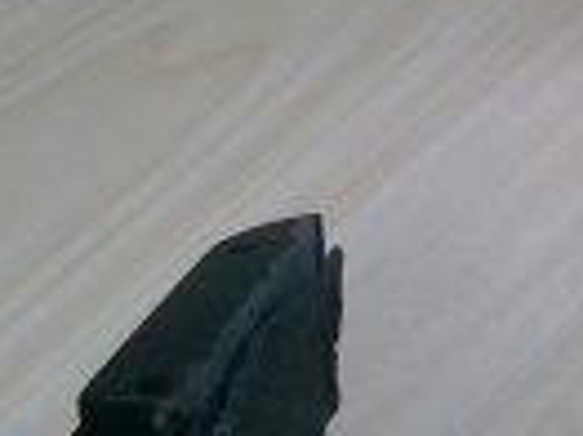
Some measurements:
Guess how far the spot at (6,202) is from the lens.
Close to 0.213 m.
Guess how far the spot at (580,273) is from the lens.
Close to 0.182 m.
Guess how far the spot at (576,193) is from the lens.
Close to 0.193 m.
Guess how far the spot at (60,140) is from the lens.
Close to 0.221 m.
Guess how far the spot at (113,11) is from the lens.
Close to 0.243 m.
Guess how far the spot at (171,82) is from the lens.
Close to 0.227 m.
